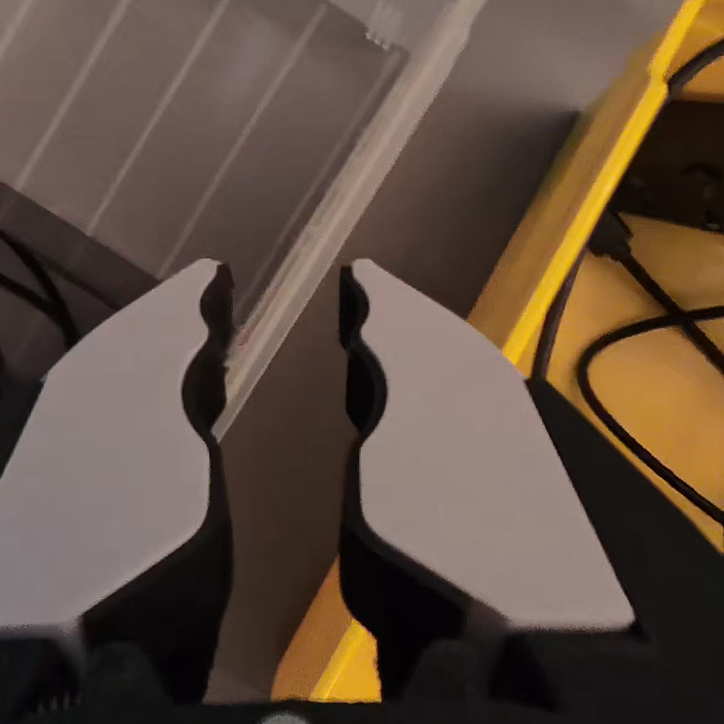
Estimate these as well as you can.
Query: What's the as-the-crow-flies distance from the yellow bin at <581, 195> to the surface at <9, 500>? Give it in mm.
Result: 149 mm
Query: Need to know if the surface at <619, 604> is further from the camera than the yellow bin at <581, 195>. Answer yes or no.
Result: no
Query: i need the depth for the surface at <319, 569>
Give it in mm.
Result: 282 mm
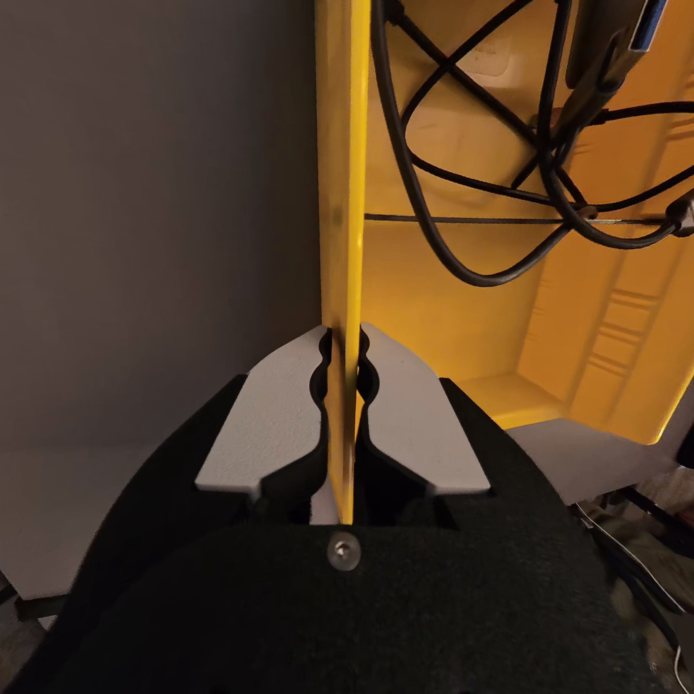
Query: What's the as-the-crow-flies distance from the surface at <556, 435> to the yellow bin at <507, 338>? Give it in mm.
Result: 177 mm
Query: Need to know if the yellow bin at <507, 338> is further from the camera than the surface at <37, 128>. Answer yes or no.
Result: yes
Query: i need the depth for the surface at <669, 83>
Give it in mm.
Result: 159 mm
